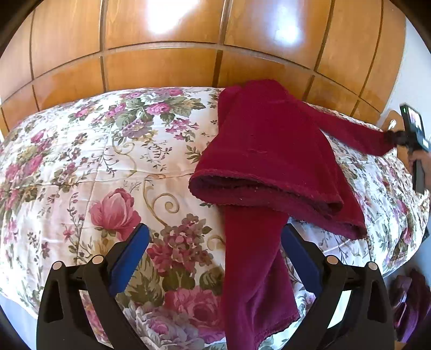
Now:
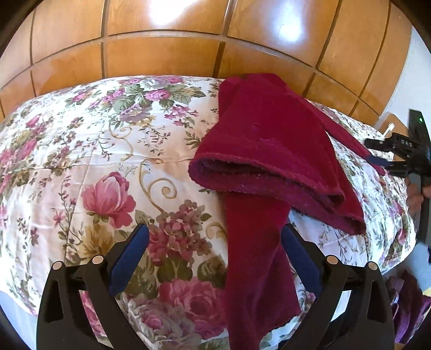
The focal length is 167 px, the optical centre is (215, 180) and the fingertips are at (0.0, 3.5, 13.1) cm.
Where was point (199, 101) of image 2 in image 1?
[199, 113]
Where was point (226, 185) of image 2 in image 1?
[225, 199]
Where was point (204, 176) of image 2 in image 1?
[204, 191]
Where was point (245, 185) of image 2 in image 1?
[243, 199]
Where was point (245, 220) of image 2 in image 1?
[243, 232]
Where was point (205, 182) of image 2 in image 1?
[205, 197]
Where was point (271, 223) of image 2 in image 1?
[269, 232]
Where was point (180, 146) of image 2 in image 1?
[181, 161]
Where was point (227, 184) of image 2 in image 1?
[226, 198]
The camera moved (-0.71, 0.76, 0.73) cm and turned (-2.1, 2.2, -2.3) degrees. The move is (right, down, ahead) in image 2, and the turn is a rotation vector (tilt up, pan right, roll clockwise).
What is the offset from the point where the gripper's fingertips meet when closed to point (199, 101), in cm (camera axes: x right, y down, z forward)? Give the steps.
In image 1: (199, 113)
Lens distortion: small
Without the rotation = (199, 113) rotated by (2.1, -2.2, 2.3) degrees = (195, 105)
Disparity in x = 195 - 199 = -4 px, too small to triangulate
Estimated depth ≈ 29.0 cm
Right of the camera ≈ -3.0 cm
Down from the camera ≈ -14.9 cm
Offset = (right, down, depth) - fingertips = (-3.0, -14.9, 29.0) - (0.0, 3.5, 13.1) = (-3.0, -18.4, 15.9) cm
Is that point where the fingertips would close? no
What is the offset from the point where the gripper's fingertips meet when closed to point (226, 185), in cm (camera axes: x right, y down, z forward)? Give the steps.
In image 1: (225, 199)
Lens distortion: small
Without the rotation = (225, 199) rotated by (2.1, -2.2, 2.3) degrees = (218, 193)
Disparity in x = 218 - 226 = -8 px, too small to triangulate
Estimated depth ≈ 14.9 cm
Right of the camera = (x - centre x) * depth / focal length = (226 - 215) * 14.9 / 167 = 1.0 cm
Down from the camera = (y - centre y) * depth / focal length = (185 - 180) * 14.9 / 167 = 0.4 cm
Offset = (right, down, depth) - fingertips = (1.0, 0.4, 14.9) - (0.0, 3.5, 13.1) = (1.0, -3.1, 1.8) cm
Is that point where the fingertips would close? no
